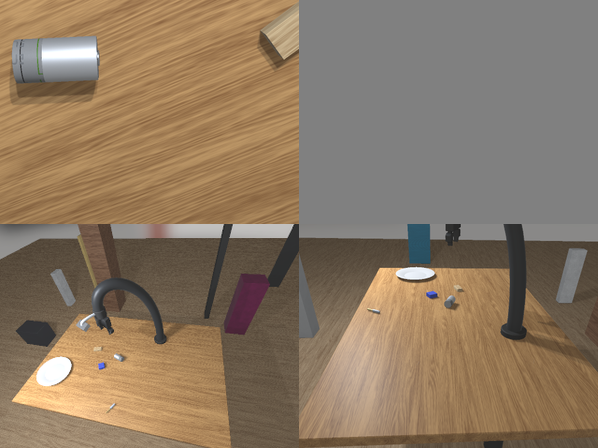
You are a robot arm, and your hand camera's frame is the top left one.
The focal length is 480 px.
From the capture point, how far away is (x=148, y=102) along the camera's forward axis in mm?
388

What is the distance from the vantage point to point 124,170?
411mm

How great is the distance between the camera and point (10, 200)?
41.2 cm

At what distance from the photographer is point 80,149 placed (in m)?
0.399

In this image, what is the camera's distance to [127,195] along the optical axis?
1.381ft

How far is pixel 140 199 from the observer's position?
424 mm

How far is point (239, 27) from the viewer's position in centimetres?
37.1

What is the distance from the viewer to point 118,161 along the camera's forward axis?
40.7 cm

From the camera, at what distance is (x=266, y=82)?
1.281 feet
